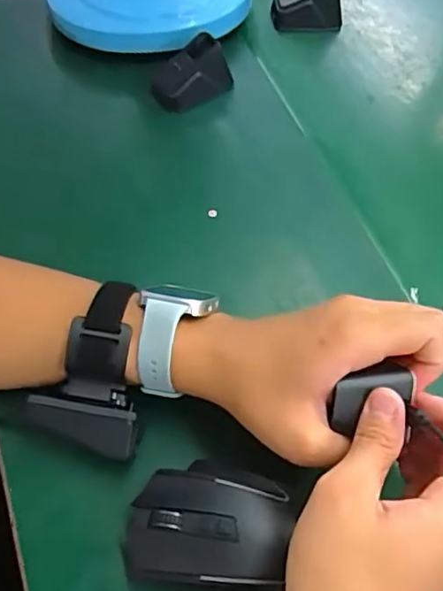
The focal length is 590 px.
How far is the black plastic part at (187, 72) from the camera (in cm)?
53.1
